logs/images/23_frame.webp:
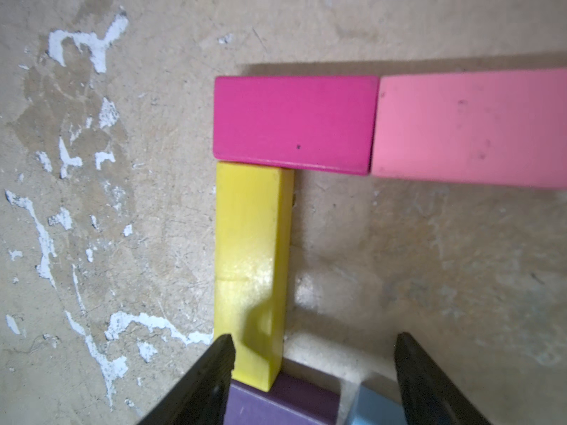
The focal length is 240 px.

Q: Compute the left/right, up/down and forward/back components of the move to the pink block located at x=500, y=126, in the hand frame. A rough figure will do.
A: Right: 5 centimetres, up: 8 centimetres and forward: 1 centimetre.
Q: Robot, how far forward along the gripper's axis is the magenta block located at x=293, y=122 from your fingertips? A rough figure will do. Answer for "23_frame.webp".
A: 2 centimetres.
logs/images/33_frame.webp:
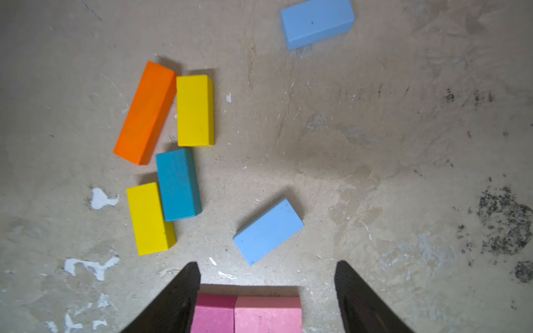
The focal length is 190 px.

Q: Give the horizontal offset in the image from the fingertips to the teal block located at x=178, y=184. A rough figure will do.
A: Left: 8 centimetres.
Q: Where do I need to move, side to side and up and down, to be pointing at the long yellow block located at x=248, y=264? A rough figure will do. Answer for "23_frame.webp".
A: Left: 3 centimetres and up: 3 centimetres.
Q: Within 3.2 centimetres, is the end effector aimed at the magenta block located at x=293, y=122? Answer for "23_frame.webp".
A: No.
